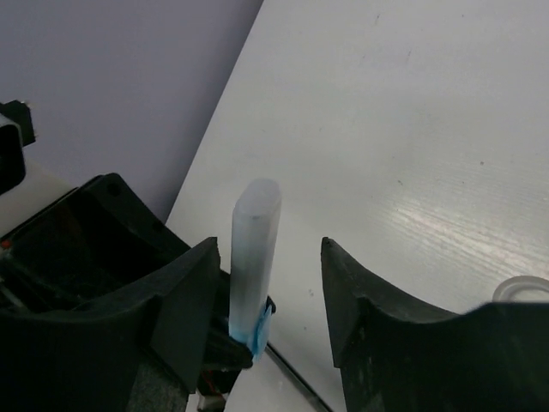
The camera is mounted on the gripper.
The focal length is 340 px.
### From the camera, how far is the surface at <264, 245>? Measure in centimetres. Number only.
12.4

### Which one's further back, the surface at <107, 79> or the surface at <407, 57>?
surface at <107, 79>

### Of the surface at <427, 176> and the surface at <185, 366>, which sits deeper in the scene?
surface at <427, 176>

### What distance separates the surface at <134, 346> from the camera? Measure in centimetres. Number only.
6.4

### If you stretched a string from the surface at <264, 245> straight to the surface at <427, 176>, how long would it be? Measure in centimetres. Number only.
26.1

